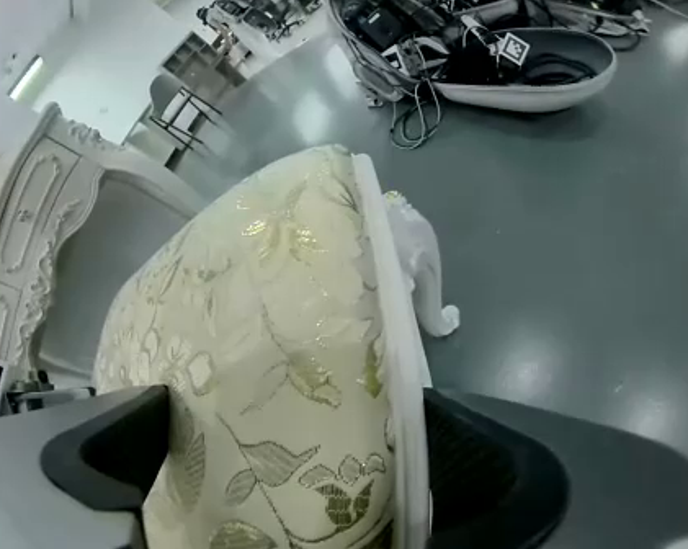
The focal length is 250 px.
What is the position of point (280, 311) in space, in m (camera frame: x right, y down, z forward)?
(-0.020, 0.012, 0.077)

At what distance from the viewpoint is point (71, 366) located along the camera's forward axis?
23.92 inches

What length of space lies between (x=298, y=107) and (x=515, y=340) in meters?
1.347

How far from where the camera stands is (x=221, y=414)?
0.219 feet

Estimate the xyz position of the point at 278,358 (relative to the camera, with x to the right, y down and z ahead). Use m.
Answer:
(-0.019, 0.026, 0.071)

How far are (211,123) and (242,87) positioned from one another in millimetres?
573

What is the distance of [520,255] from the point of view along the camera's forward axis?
41.2 centimetres

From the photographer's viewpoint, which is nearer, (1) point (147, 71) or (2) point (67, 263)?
(2) point (67, 263)

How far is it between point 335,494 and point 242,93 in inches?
118.67

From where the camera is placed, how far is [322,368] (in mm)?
68

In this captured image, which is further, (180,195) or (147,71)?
(147,71)

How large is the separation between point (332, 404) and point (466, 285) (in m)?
0.445

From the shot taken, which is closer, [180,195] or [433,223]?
[433,223]

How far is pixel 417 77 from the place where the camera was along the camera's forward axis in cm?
57.4

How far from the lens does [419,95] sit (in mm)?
598

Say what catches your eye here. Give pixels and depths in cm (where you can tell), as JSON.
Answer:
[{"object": "stool", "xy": [257, 303], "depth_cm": 8.0}, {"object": "dressing table", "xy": [35, 252]}]

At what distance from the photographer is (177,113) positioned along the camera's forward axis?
74.71 inches

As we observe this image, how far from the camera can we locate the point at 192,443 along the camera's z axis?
6.5cm
